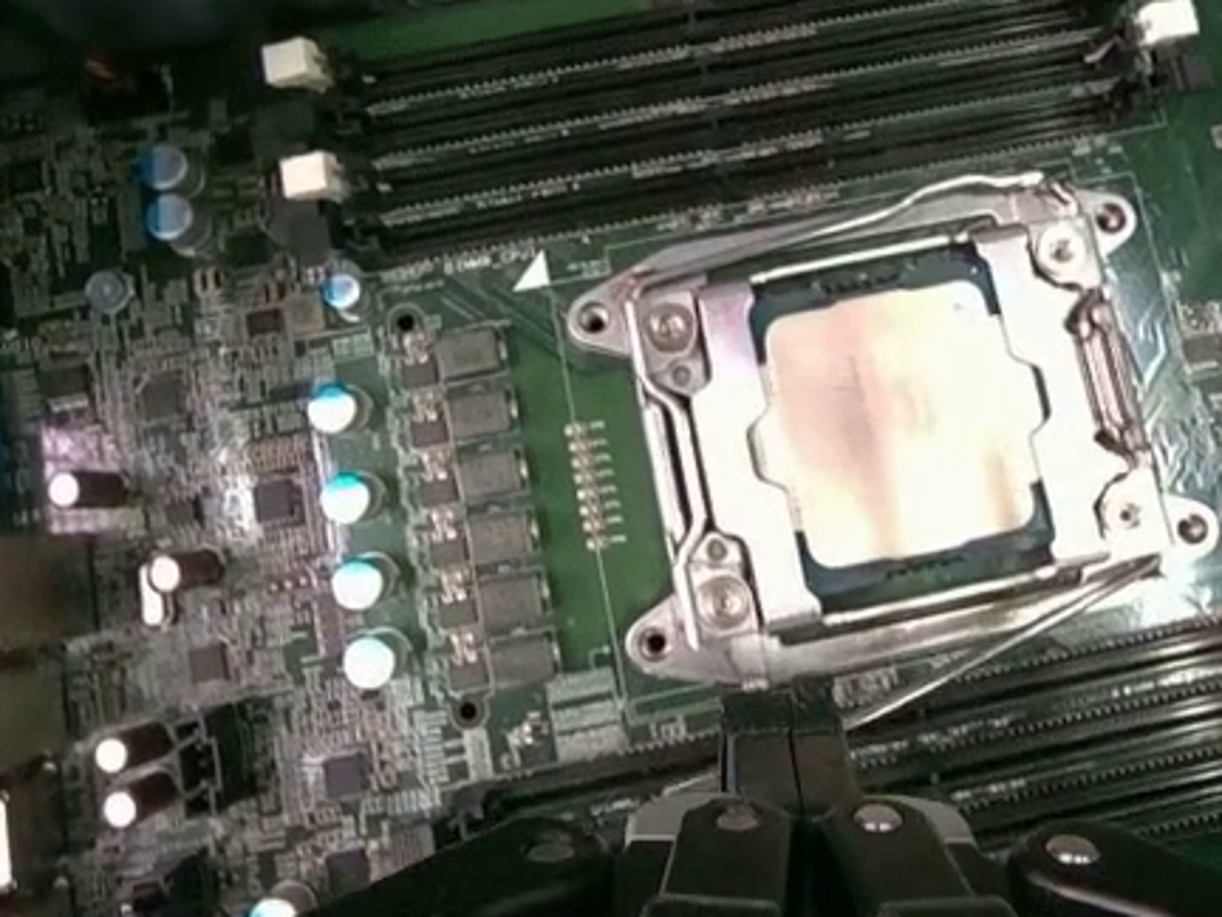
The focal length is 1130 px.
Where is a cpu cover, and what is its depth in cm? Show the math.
Location: (1093, 372)
Edge pixels: (655, 484), (1129, 375)
Span in pixels = sqrt((1129 - 655)**2 + (484 - 375)**2) = 486 px
Real span ~ 8.3 cm
Distance from the camera = focal length * real span / span in pixels = 1130 * 8.3 / 486 = 19.3 cm
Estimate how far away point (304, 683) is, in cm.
18.4
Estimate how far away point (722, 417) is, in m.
0.188
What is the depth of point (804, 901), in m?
0.108
